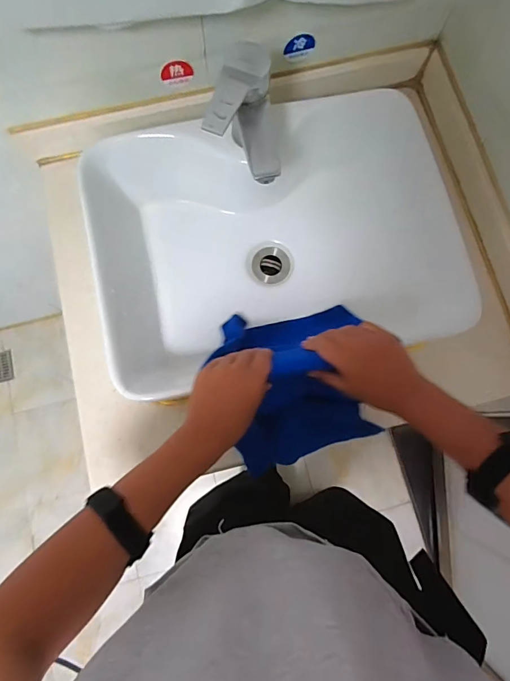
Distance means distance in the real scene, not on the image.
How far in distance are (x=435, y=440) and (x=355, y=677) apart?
0.244 m

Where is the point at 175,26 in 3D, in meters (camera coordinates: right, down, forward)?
(-0.107, -0.424, 0.546)

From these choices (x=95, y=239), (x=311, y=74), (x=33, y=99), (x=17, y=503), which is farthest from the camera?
(x=17, y=503)

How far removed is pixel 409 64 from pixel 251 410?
0.694 m

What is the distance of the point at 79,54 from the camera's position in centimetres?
54.6

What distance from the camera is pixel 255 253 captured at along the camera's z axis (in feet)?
2.087

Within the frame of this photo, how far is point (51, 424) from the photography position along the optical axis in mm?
1355

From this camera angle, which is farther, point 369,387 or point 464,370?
point 464,370

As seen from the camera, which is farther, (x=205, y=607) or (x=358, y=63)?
(x=358, y=63)

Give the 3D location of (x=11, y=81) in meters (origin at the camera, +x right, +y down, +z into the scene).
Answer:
(-0.334, -0.355, 0.555)

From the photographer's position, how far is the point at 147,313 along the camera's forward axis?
57.7 cm

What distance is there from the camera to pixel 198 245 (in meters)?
0.621

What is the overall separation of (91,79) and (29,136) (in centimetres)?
15.5

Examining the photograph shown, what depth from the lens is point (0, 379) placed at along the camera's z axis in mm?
1354

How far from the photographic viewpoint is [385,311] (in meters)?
0.589

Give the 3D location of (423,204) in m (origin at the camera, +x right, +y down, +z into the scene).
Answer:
(0.237, -0.191, 0.568)

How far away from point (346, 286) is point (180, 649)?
0.493 metres

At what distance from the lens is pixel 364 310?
0.604 m

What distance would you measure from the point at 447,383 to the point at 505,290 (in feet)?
0.588

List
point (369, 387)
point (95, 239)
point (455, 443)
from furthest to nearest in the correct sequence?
point (95, 239) > point (369, 387) > point (455, 443)

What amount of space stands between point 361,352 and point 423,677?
29.4 centimetres

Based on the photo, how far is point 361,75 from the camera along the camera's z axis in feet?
2.375

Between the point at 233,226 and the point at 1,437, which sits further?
the point at 1,437
